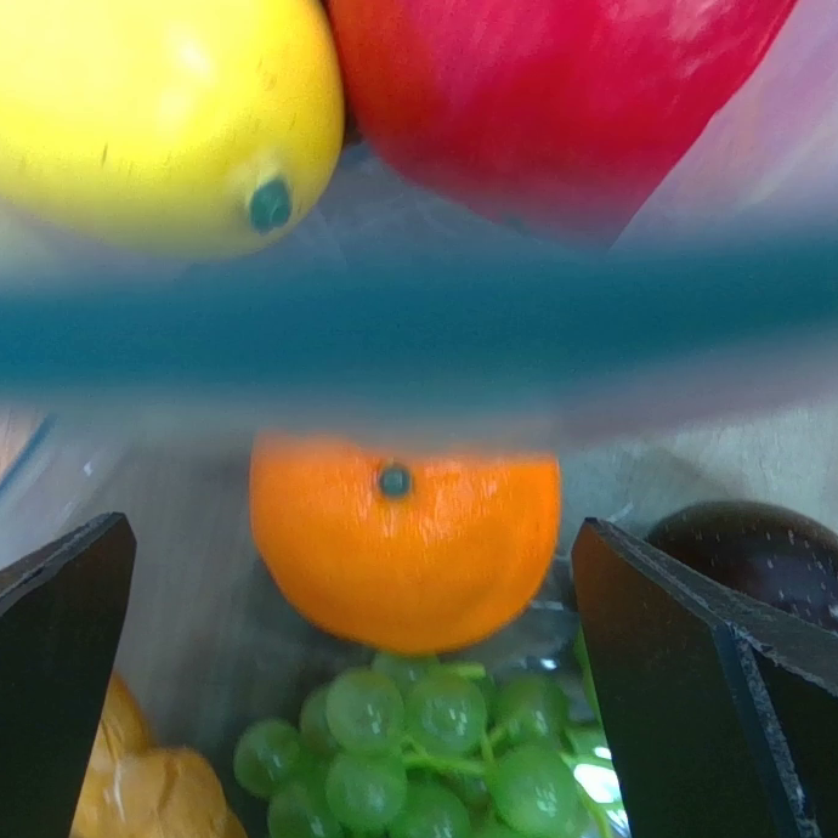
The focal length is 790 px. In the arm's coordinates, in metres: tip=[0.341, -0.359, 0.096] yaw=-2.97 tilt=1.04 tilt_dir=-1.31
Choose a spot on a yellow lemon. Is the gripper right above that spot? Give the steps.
Yellow lemon: at (137, 113)
Where the gripper would land: (362, 547)
Error right in the picture ≈ -0.018 m
Error up in the picture ≈ 0.053 m
Picture right, in the arm's axes = (cos(yaw), sin(yaw)) = (cos(-2.97), sin(-2.97)) = (-0.985, -0.171)
Picture up, in the arm's axes = (-sin(yaw), cos(yaw)) = (0.171, -0.985)
Move = error right × picture right + error up × picture up = -0.018 × (-0.985, -0.171) + 0.053 × (0.171, -0.985) = (0.027, -0.049) m
New position = tip + move = (0.341, -0.359) + (0.027, -0.049) = (0.368, -0.408) m
Length of the move = √(0.027² + (-0.049)²) = 0.056 m
Lined up (within 0.02 m)? 0.056 ≥ 0.02, so no
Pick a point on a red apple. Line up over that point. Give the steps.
Red apple: at (532, 101)
Where the gripper would land: (362, 547)
Error right in the picture ≈ 0.032 m
Error up in the picture ≈ 0.053 m
Picture right, in the arm's axes = (cos(yaw), sin(yaw)) = (cos(-2.97), sin(-2.97)) = (-0.985, -0.171)
Picture up, in the arm's axes = (-sin(yaw), cos(yaw)) = (0.171, -0.985)
Move = error right × picture right + error up × picture up = 0.032 × (-0.985, -0.171) + 0.053 × (0.171, -0.985) = (-0.022, -0.058) m
New position = tip + move = (0.341, -0.359) + (-0.022, -0.058) = (0.319, -0.417) m
Length of the move = √((-0.022)² + (-0.058)²) = 0.062 m
Already lined up (within 0.02 m)? 0.062 ≥ 0.02, so no
